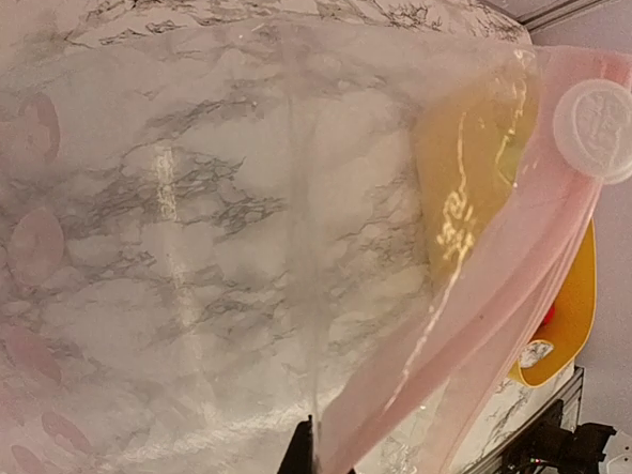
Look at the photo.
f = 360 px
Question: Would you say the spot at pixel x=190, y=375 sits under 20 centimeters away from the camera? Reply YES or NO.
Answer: NO.

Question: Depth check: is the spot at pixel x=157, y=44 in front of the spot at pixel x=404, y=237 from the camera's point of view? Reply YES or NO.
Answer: YES.

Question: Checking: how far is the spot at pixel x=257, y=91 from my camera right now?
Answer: About 29.4 centimeters.

